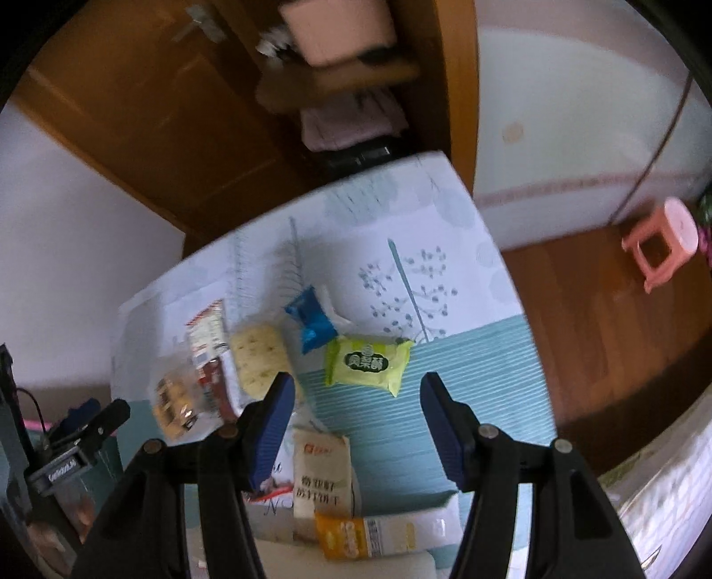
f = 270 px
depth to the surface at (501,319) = 21.5 cm
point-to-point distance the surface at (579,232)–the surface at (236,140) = 145.4 cm
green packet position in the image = (366,364)
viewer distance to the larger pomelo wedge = can't see any larger pomelo wedge
